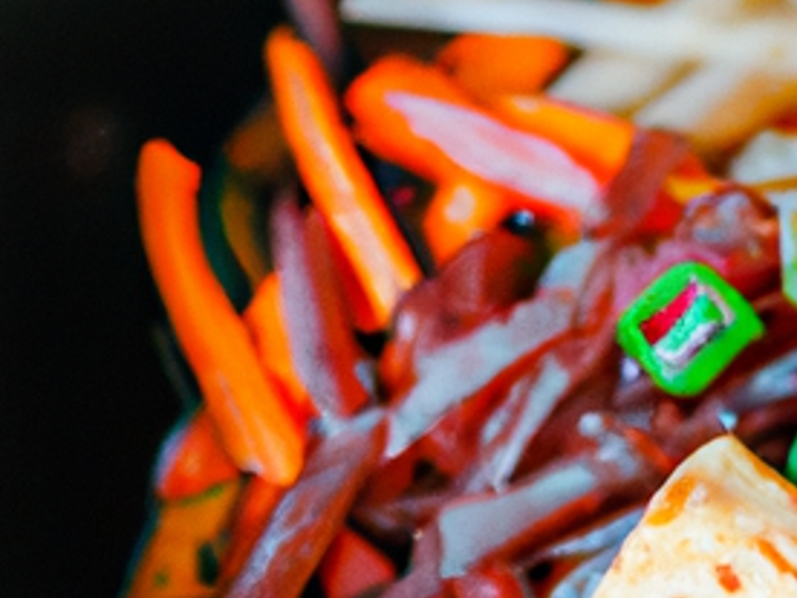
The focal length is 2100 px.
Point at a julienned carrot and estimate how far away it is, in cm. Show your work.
Location: (212, 322)
Edge pixels: (142, 148), (278, 483)
Apparent size = √((278 − 142)² + (483 − 148)²) = 362 px
True size ≈ 2.5 cm
Distance = focal length × true size ÷ apparent size = 2100 × 2.5 ÷ 362 = 14.5 cm
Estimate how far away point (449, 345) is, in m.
0.147
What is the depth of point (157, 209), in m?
0.148
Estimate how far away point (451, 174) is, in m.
0.152
